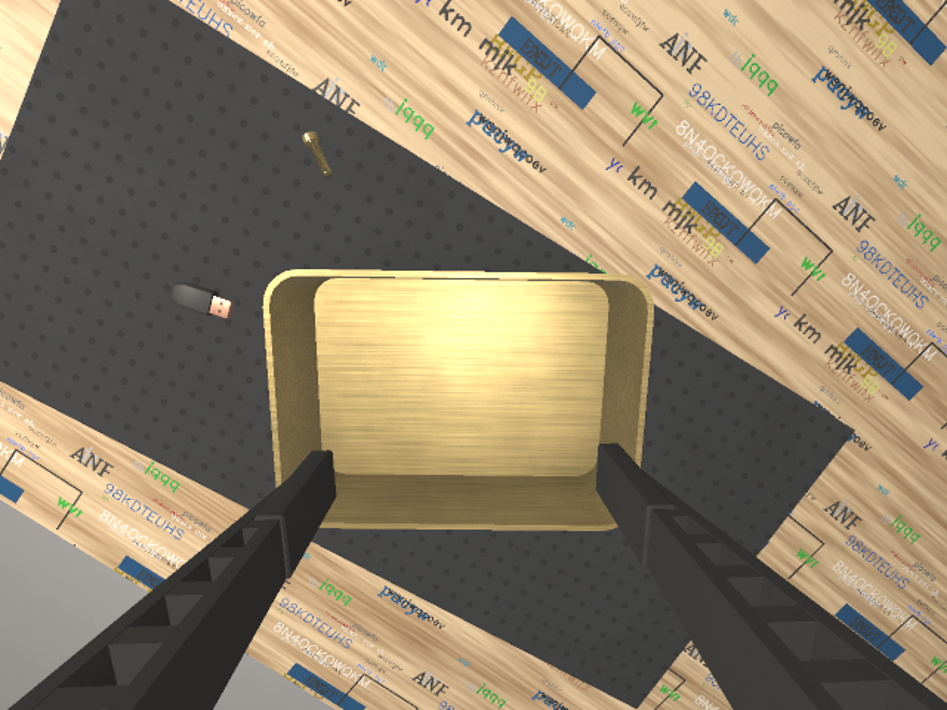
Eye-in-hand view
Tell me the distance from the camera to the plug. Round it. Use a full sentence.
The camera's distance to the plug comes out to 0.26 meters.
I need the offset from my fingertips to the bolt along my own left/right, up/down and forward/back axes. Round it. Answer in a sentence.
Using the gripper's own axes, the move from the fingertips to the bolt is 0.09 meters to the left, 0.14 meters up and 0.15 meters forward.
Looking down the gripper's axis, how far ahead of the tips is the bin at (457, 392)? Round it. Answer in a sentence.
The axial distance from the jaws to the bin is 0.15 meters.
